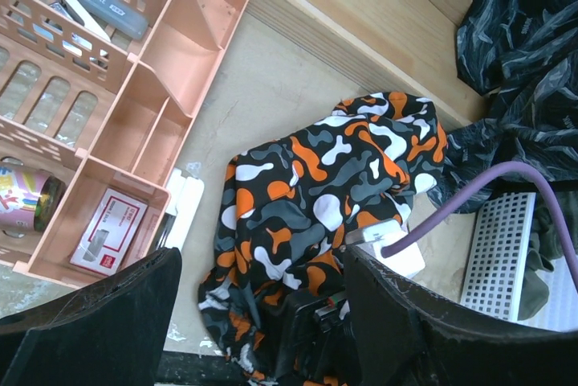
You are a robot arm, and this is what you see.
**Hooking the orange desk organizer near (144, 82) and towing it leftward across the picture would take it which way, toward the centre or away from the centre?**
away from the centre

**If the robot was trying to centre the orange desk organizer near (144, 82), did its aim overshoot to the left?**
no

